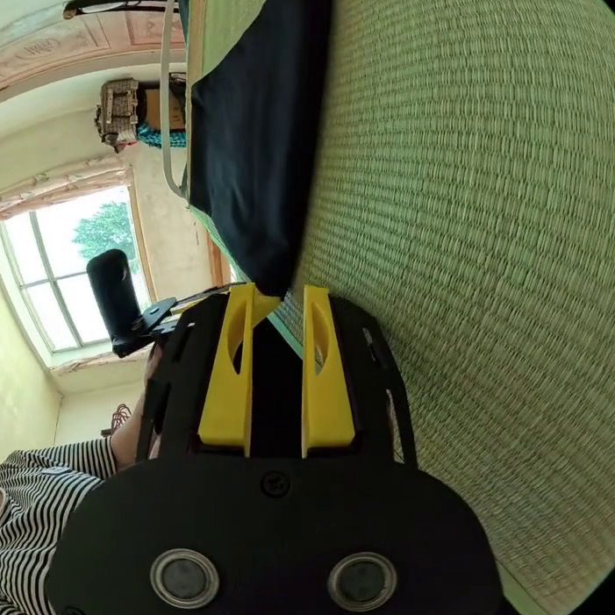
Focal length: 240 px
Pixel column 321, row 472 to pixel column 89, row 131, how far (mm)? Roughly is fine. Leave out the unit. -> 3367
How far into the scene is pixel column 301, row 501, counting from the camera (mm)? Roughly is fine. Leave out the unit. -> 43
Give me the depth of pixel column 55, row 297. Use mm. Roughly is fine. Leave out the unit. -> 2341
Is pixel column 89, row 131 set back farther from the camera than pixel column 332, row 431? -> Yes.
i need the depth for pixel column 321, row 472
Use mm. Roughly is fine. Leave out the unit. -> 49
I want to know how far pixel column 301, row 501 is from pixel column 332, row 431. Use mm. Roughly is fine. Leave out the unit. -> 24
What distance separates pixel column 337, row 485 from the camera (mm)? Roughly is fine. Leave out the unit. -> 47
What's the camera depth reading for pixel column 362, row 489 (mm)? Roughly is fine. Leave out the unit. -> 46
